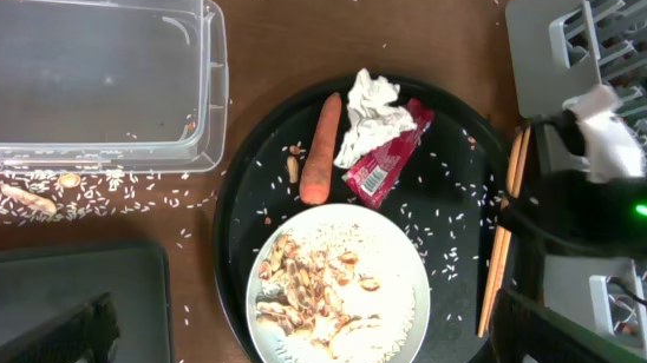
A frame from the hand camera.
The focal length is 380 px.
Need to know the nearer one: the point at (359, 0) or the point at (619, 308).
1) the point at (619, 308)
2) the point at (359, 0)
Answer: 1
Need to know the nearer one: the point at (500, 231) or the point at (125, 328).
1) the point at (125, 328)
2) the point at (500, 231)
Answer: 1
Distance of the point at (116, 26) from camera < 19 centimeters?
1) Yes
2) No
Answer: 2
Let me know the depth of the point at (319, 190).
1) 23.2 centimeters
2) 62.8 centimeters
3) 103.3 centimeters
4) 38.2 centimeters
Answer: 4
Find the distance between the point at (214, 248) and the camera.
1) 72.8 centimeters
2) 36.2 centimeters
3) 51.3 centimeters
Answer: 2
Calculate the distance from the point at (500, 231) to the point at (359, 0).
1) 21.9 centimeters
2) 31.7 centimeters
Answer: 2
